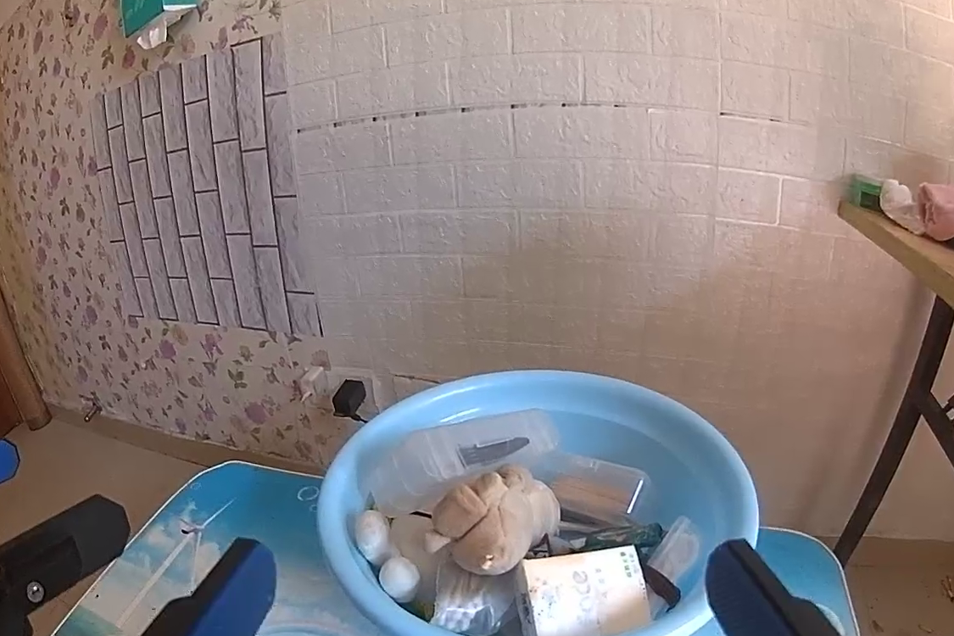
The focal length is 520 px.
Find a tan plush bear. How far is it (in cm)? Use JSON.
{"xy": [494, 516], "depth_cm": 23.4}
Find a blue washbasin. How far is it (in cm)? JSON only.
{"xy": [612, 420], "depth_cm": 38.1}
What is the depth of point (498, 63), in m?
0.640
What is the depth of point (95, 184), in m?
0.940
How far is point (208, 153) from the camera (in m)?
0.829
